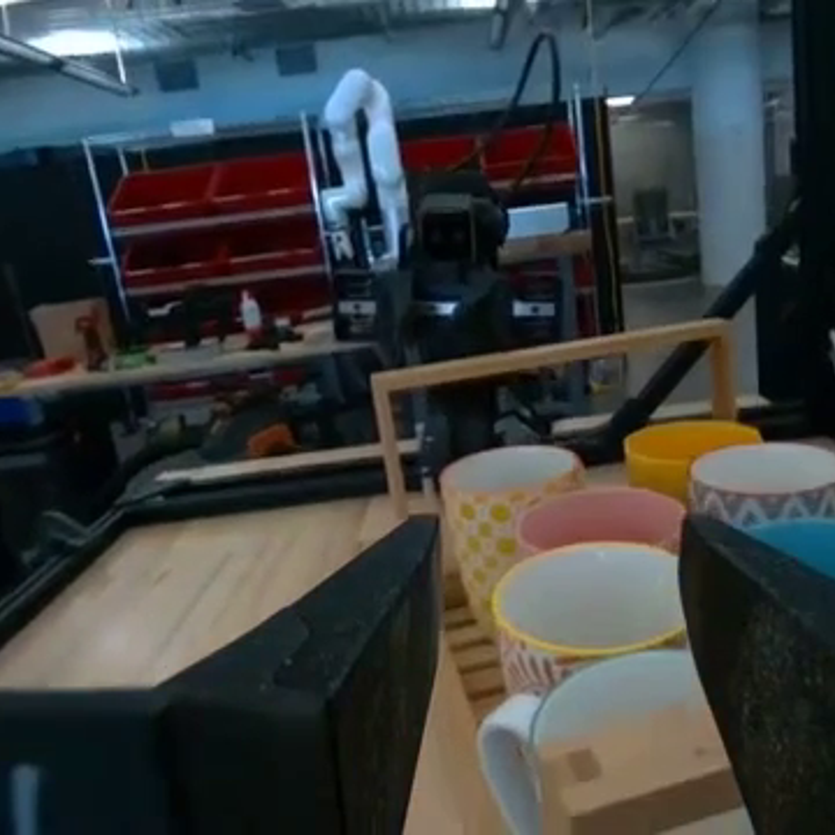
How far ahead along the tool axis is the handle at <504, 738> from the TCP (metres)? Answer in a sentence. The handle at <504, 738> lies ahead of the gripper tips, along the gripper axis, by 0.105 metres.
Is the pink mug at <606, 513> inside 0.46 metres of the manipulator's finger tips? yes
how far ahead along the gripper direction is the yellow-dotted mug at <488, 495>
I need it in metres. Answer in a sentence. To be level with the yellow-dotted mug at <488, 495>, the gripper must still advance 0.291 metres.
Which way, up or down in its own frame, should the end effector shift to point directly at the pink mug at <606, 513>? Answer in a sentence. For pointing at the pink mug at <606, 513>, the required vertical shift in the tool frame is down.
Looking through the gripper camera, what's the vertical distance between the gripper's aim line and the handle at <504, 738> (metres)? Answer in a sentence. Viewed through the wrist-mounted camera, the handle at <504, 738> is displaced vertically from the gripper's boresight by 0.130 metres down.
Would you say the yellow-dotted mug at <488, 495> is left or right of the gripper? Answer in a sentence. In the photo, the yellow-dotted mug at <488, 495> is found to the left of the gripper.
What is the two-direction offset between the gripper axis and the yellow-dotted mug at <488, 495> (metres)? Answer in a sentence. The alignment correction needed for the yellow-dotted mug at <488, 495> in the gripper's own frame is 0.022 metres left and 0.128 metres down.
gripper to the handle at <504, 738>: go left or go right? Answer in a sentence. To bring the tool in line with the handle at <504, 738>, nudge it left.
